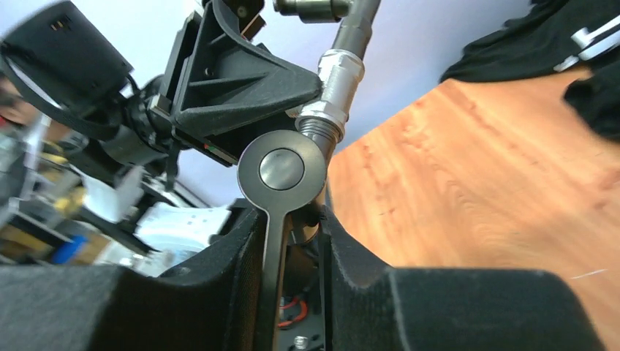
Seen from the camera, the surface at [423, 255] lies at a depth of 34.5 cm.
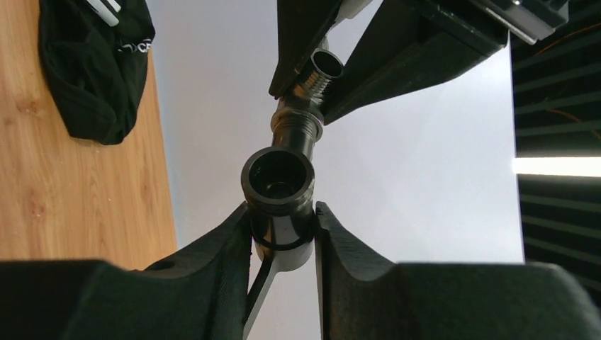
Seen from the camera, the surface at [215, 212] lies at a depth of 72.0 cm.
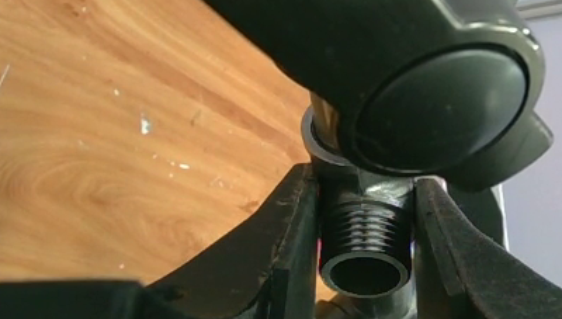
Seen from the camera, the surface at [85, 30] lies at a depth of 36.4 cm.
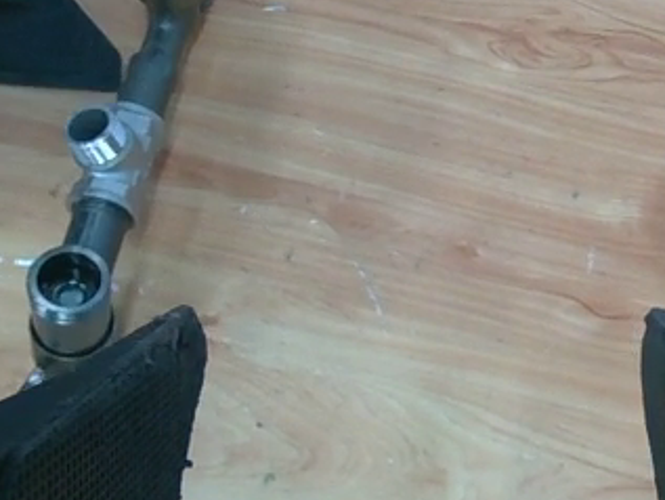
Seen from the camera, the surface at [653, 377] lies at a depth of 13.5 cm.
